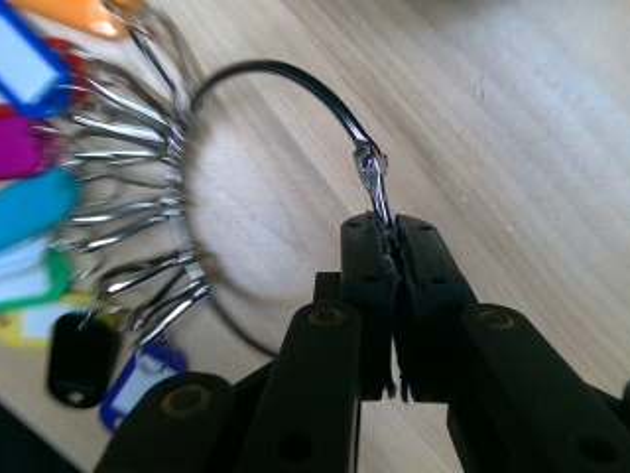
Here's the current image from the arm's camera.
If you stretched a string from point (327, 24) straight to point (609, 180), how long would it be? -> 115 mm
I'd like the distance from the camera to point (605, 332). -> 161 mm
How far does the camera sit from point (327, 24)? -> 145 mm
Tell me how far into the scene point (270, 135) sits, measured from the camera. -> 155 mm
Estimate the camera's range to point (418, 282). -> 83 mm
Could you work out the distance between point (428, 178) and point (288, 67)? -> 63 mm
